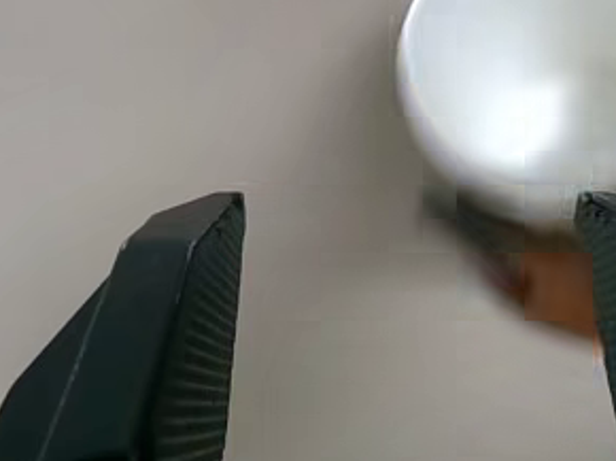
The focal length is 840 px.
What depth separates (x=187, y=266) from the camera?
7.6 cm

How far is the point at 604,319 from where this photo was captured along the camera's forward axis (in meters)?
0.099

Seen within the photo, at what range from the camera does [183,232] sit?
81 millimetres

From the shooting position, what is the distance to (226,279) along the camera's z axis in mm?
92

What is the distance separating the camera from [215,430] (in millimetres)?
82

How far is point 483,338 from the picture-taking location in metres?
0.280

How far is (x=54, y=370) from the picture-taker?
6.9 centimetres

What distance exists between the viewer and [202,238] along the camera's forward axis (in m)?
0.080

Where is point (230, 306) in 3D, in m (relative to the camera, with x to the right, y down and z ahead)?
(-0.009, 0.008, 0.095)

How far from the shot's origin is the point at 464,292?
286 mm
